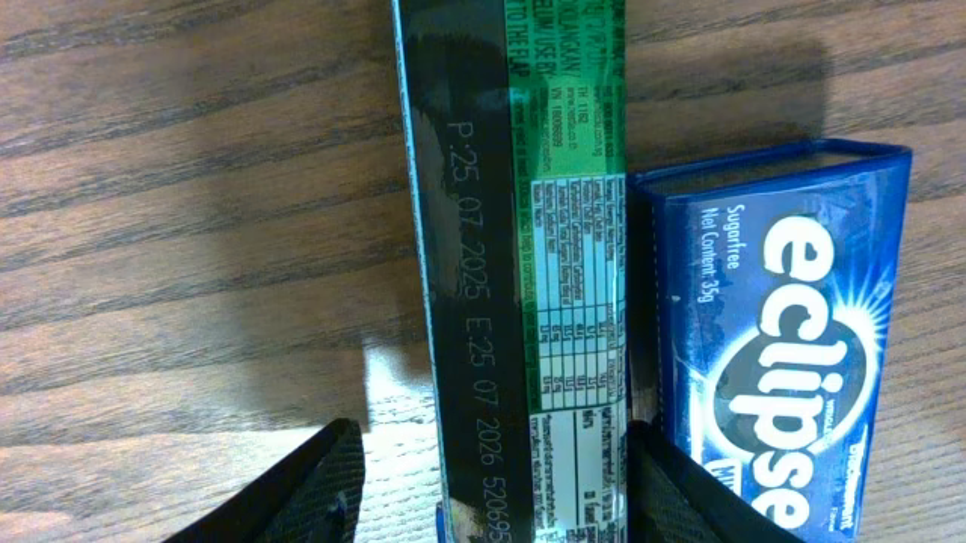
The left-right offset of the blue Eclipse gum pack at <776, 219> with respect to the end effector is 4 cm right.
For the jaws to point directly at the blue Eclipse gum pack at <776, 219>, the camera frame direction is up.
